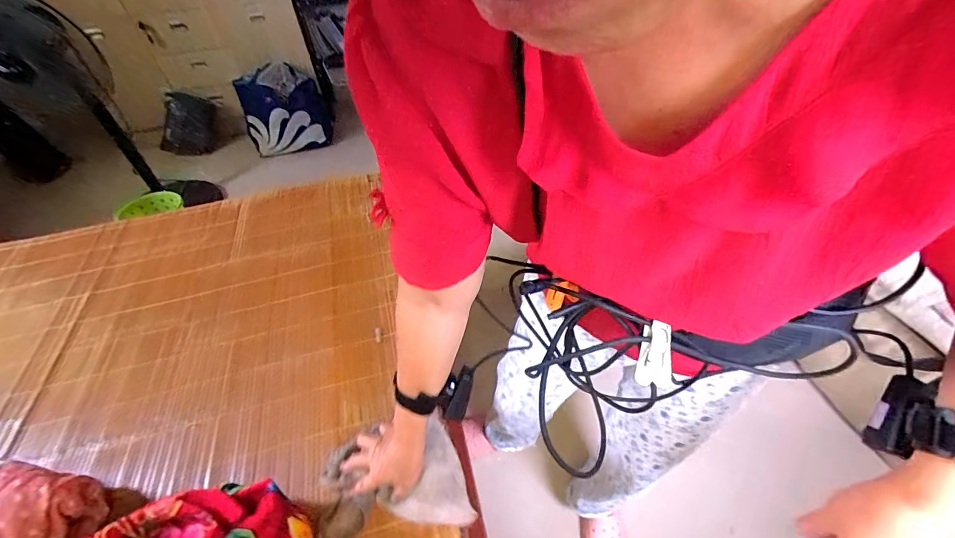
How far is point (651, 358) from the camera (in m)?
0.320
